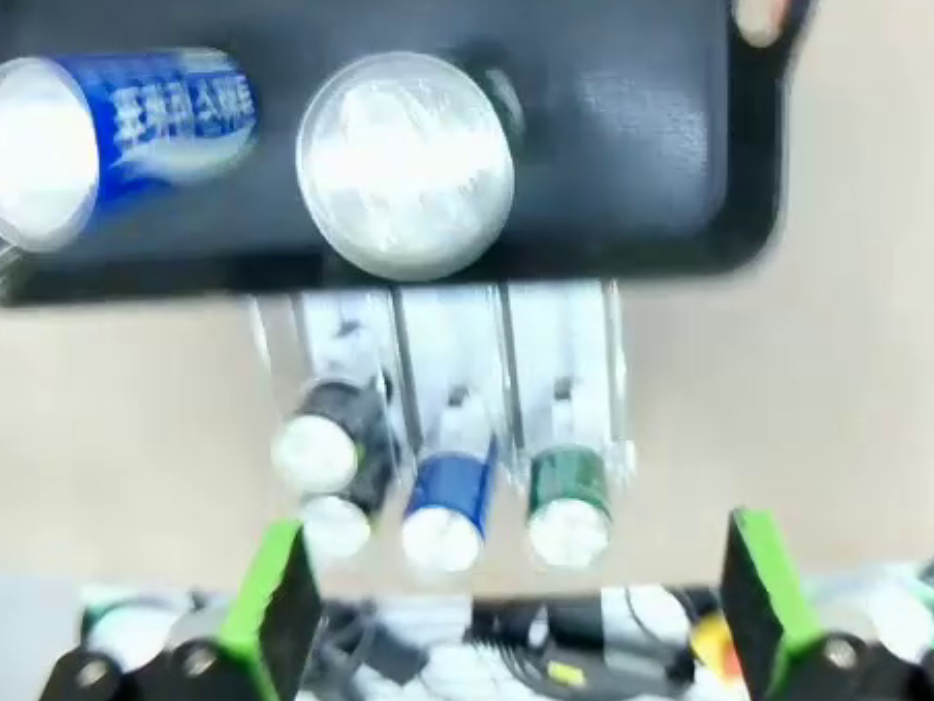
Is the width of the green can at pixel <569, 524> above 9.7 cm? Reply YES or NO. NO.
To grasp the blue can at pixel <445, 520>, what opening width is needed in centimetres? 4.5
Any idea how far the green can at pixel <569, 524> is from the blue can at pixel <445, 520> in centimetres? 7.1
